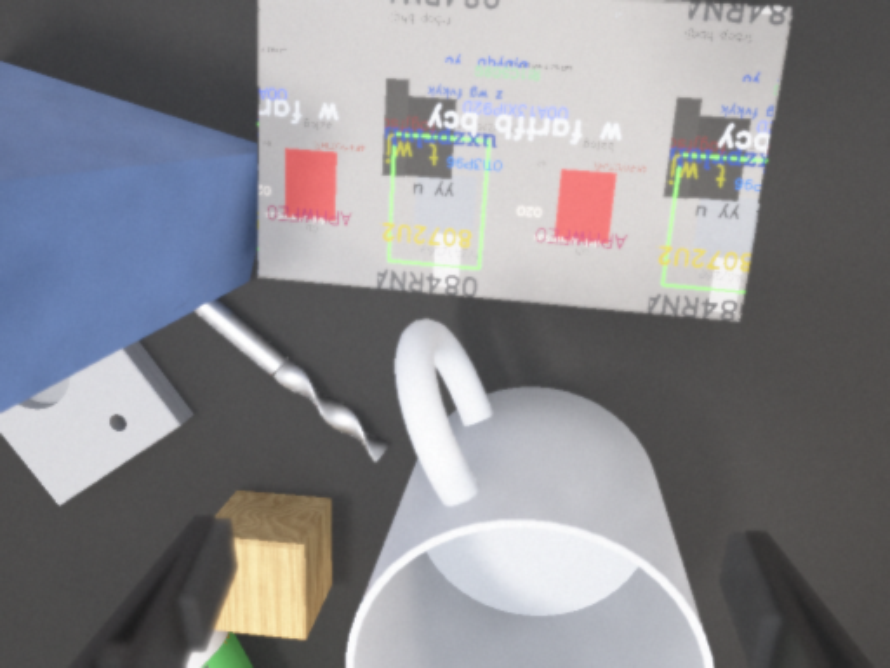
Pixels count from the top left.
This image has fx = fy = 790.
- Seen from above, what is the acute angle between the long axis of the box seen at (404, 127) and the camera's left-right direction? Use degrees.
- Roughly 4°.
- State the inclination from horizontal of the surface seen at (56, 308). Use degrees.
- Roughly 90°.
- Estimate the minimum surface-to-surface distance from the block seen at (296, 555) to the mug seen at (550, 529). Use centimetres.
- Roughly 2.9 centimeters.
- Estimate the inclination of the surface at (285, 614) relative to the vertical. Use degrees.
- Roughly 90°.
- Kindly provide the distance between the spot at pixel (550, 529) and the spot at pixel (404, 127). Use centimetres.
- Roughly 14.3 centimeters.
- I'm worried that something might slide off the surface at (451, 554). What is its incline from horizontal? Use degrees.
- Roughly 0°.
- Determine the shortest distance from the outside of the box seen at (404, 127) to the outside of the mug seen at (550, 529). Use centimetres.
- Roughly 1.0 centimeters.
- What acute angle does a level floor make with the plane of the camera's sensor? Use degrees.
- Roughly 17°.
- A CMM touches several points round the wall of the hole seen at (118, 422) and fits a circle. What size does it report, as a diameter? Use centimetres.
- Roughly 0.6 centimeters.
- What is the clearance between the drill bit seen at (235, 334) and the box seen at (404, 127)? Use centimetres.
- Roughly 2.2 centimeters.
